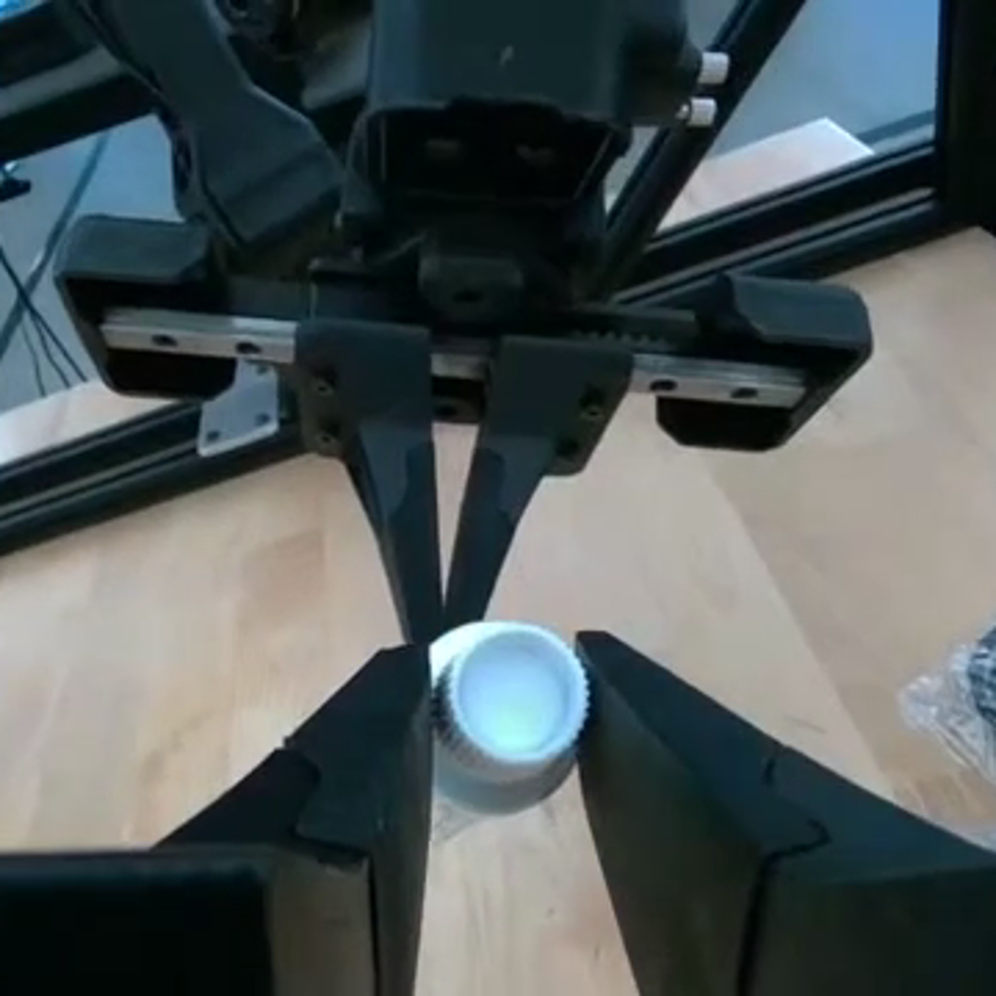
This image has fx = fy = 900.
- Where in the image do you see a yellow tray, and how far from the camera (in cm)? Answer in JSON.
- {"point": null, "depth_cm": null}
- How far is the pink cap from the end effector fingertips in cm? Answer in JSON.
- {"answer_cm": null}
